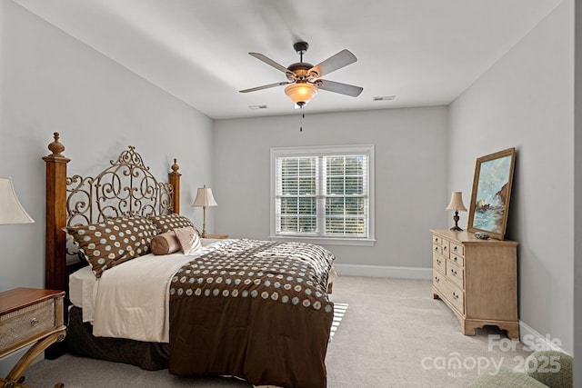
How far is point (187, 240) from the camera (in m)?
3.30
